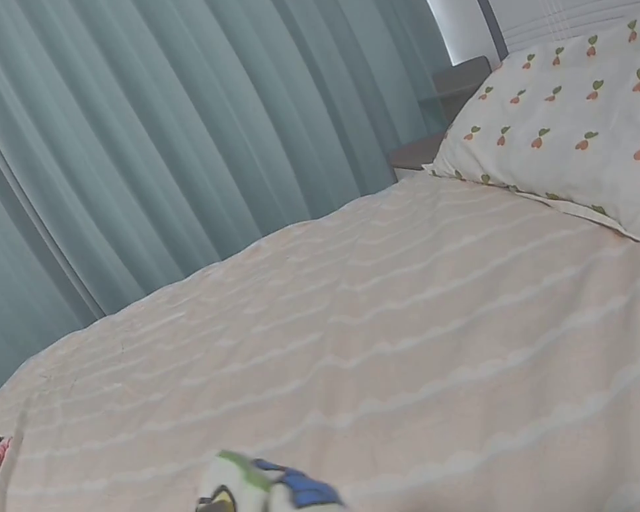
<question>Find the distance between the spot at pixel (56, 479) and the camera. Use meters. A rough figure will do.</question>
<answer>0.31 meters</answer>
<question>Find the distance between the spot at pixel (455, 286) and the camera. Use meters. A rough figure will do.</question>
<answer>0.41 meters</answer>
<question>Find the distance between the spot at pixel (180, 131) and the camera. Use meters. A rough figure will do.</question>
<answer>1.16 meters</answer>
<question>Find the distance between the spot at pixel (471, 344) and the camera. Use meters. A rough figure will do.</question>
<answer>0.31 meters</answer>
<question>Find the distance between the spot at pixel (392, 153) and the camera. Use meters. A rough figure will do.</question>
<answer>1.34 meters</answer>
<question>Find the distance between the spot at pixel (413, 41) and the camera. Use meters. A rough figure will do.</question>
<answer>1.21 meters</answer>
